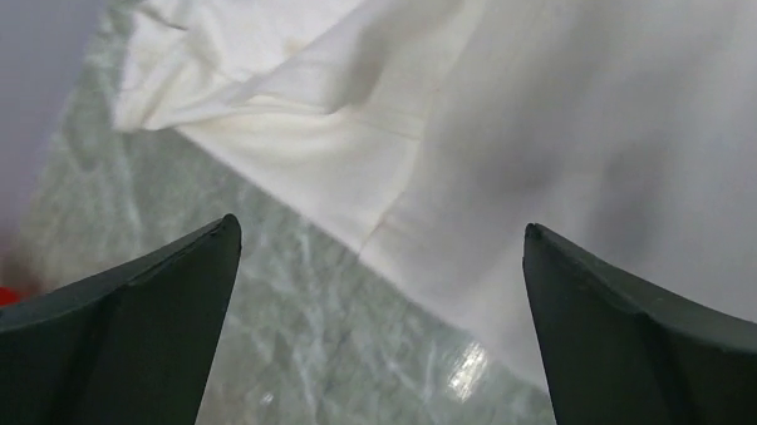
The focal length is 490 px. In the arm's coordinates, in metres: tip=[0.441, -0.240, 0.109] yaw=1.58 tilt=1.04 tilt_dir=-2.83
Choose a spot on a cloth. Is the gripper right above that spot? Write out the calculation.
Cloth: at (445, 59)
Spot straight below the gripper: (474, 228)
Error right in the picture: about -0.013 m
Error up in the picture: about 0.081 m
Picture right, in the arm's axes = (cos(yaw), sin(yaw)) = (cos(1.58), sin(1.58)) = (-0.009, 1.000)
Picture up, in the arm's axes = (-sin(yaw), cos(yaw)) = (-1.000, -0.009)
Move = error right * picture right + error up * picture up = -0.013 * (-0.009, 1.000) + 0.081 * (-1.000, -0.009) = (-0.081, -0.014) m
New position = tip + move = (0.441, -0.240) + (-0.081, -0.014) = (0.360, -0.254) m
Distance to move = sqrt((-0.081)^2 + (-0.014)^2) = 0.082 m
Lined up (within 0.02 m)? 0.082 >= 0.02, so no
